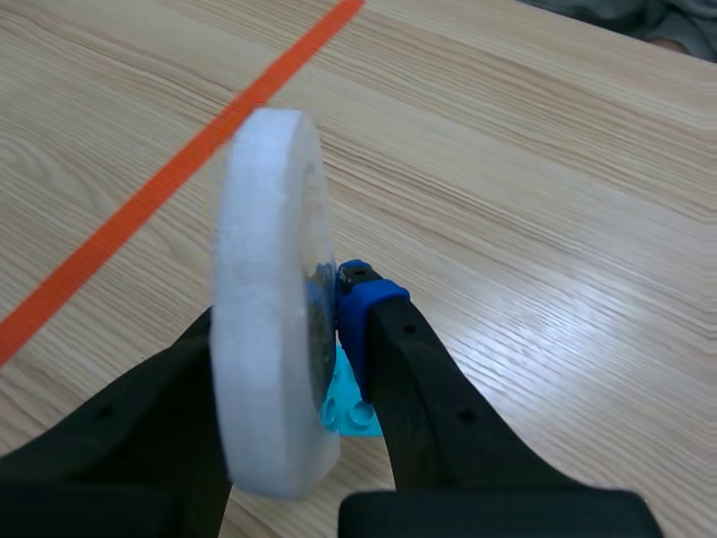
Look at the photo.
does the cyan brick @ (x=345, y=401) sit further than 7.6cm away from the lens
yes
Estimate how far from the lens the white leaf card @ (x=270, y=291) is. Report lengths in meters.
Depth: 0.068m.
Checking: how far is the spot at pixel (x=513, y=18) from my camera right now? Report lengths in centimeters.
About 34.4cm.
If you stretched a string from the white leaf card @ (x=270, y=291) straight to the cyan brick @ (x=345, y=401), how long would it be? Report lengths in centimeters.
Around 8.2cm, point to point.
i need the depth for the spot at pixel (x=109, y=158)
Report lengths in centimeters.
Its depth is about 27.2cm.
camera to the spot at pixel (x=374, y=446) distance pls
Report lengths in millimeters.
Roughly 194mm from the viewpoint.
